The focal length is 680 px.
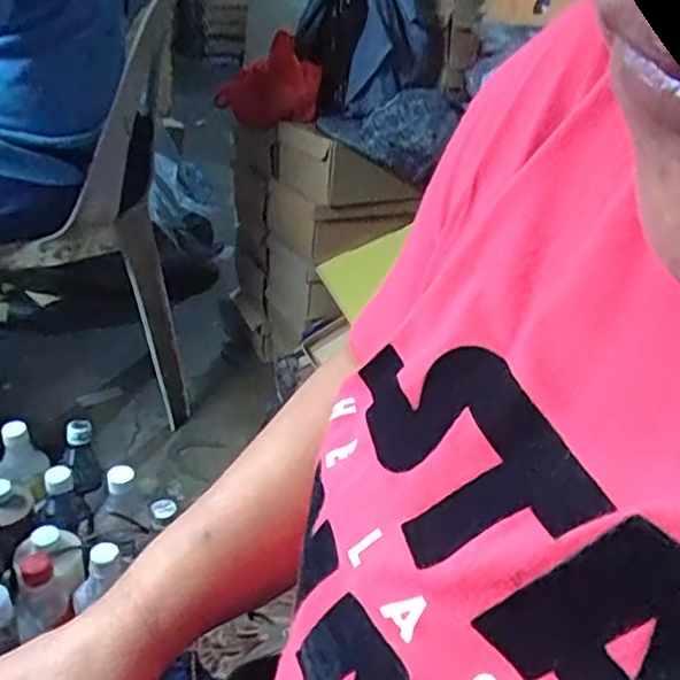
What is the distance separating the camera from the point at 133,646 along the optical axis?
304 millimetres

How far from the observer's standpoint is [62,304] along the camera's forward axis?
147.5 cm

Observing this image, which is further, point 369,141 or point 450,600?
point 369,141

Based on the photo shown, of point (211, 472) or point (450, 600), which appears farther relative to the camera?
point (211, 472)

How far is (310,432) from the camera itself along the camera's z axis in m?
0.37

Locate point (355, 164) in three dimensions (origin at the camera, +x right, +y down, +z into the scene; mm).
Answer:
(25, -278, 1077)

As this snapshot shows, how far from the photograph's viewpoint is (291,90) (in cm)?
115.1

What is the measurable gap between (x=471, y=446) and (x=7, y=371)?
4.187 feet

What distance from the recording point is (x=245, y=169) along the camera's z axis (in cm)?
123.1

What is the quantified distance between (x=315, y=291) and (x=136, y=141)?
37.2 cm

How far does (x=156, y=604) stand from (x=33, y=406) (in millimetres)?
1172

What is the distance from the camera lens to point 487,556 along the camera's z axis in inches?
6.58

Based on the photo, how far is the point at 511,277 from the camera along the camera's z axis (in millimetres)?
216

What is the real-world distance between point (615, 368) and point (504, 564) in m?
0.06

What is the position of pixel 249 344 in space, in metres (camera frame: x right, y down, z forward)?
(-0.189, 0.008, 1.424)

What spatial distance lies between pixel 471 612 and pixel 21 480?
0.89m

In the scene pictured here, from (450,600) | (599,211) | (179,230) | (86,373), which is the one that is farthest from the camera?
(179,230)

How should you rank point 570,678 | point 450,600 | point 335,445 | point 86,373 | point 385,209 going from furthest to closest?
point 86,373, point 385,209, point 335,445, point 450,600, point 570,678

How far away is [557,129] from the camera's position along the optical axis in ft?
0.71

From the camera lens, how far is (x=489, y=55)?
4.048ft

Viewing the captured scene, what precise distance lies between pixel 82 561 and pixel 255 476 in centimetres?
52.6

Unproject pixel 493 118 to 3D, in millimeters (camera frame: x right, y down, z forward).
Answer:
(56, -81, 249)

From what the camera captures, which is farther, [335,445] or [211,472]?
[211,472]
